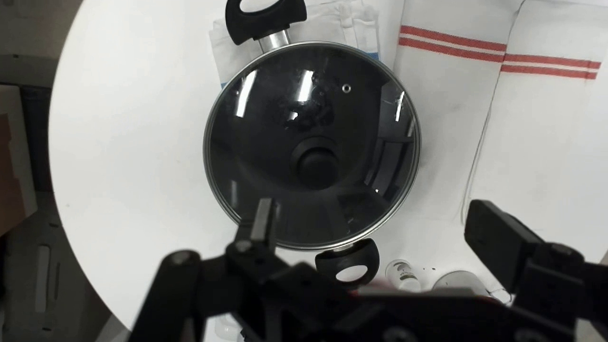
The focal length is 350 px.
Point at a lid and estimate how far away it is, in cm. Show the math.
Position in the image: (313, 132)
Opposite edges: (221, 93), (404, 195)
Span in the image = sqrt((404 - 221)**2 + (195 - 93)**2) = 210 px
Actual span ~ 23.7 cm
Depth = focal length * actual span / span in the image = 350 * 23.7 / 210 = 39.5 cm
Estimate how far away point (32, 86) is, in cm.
70.8
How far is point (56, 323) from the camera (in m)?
1.049
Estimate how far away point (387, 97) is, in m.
0.378
